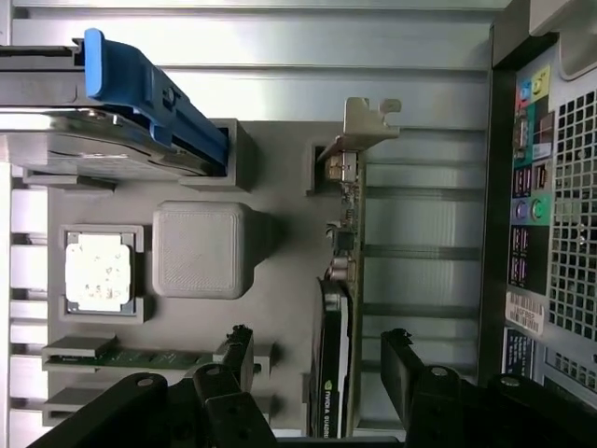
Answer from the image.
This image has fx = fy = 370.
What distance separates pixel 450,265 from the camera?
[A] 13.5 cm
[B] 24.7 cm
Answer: B
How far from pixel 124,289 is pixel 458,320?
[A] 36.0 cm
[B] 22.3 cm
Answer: B
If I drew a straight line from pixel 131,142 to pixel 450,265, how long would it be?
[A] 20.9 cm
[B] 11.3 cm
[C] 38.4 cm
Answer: A
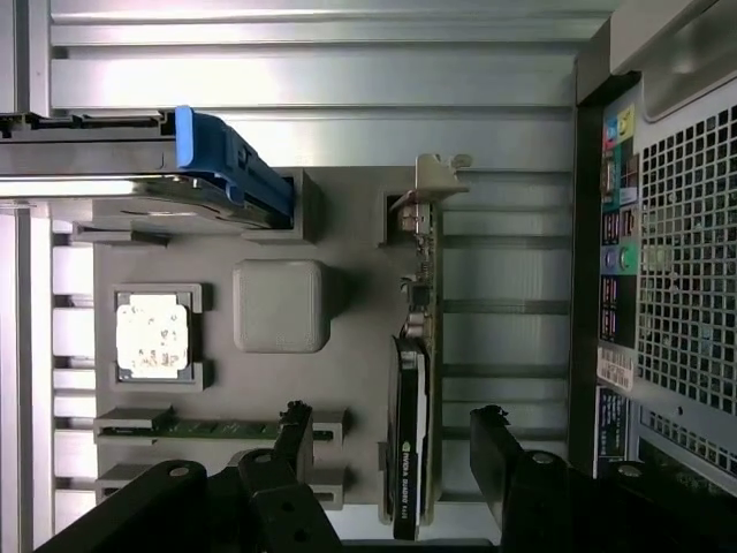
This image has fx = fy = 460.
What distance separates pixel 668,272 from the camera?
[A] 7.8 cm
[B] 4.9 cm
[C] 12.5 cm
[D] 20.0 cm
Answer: D
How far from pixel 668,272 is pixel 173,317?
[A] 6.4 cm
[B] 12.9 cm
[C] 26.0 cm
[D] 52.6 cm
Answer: C
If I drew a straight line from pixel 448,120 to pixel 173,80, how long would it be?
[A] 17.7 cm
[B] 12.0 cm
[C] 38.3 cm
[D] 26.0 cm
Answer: A
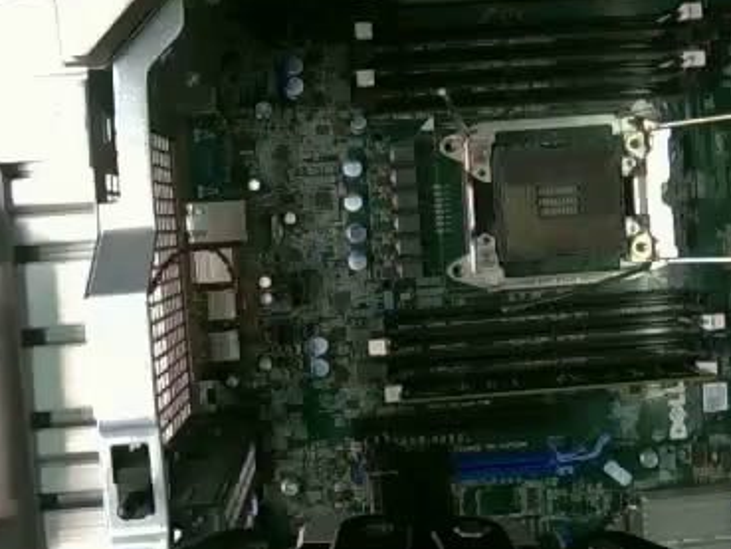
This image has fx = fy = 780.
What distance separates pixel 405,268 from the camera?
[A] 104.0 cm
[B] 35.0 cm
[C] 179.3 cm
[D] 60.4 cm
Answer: B
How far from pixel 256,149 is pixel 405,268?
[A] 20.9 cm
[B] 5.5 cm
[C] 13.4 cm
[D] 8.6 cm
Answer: D
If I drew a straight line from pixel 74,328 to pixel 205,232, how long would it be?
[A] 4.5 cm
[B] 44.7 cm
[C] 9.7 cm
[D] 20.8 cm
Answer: C
